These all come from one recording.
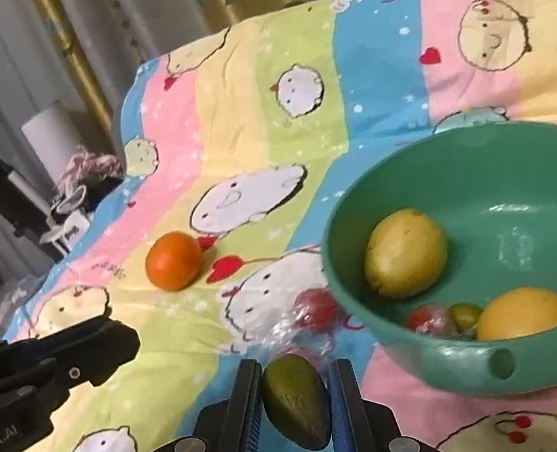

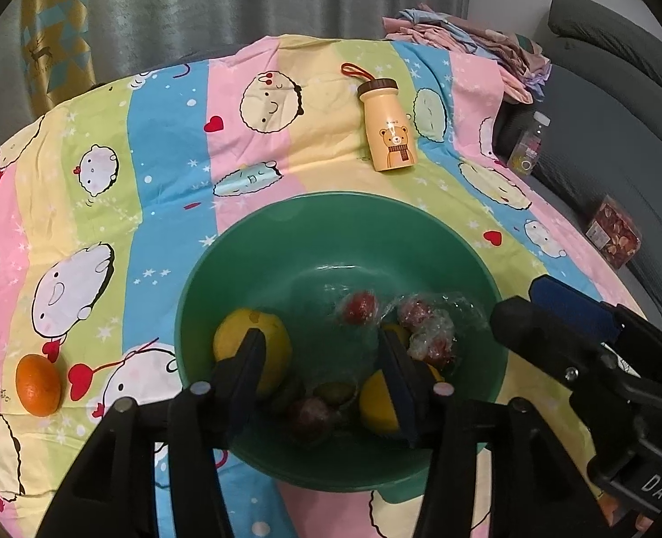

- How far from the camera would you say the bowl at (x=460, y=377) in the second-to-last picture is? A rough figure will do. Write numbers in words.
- Fourteen centimetres
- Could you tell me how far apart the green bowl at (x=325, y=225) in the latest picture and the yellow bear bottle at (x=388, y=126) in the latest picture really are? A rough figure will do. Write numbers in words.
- Twenty-two centimetres
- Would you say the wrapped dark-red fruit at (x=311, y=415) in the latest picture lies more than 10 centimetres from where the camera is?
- Yes
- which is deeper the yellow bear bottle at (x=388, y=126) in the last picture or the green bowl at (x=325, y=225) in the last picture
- The yellow bear bottle
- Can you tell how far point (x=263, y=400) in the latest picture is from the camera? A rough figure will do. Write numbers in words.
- Seventeen centimetres
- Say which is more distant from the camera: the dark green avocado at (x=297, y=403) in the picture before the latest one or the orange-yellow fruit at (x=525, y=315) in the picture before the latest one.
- The orange-yellow fruit
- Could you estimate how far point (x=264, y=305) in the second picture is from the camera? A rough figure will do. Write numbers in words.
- Twenty-three centimetres
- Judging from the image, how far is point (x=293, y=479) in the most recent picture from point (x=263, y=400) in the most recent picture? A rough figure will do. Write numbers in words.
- Eight centimetres
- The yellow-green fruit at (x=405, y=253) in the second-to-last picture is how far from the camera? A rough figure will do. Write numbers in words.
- Twenty-five centimetres
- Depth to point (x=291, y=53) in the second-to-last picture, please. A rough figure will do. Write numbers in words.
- Fifty-four centimetres
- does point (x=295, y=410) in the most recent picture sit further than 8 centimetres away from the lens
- Yes
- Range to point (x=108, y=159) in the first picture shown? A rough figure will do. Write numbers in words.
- Ninety-three centimetres
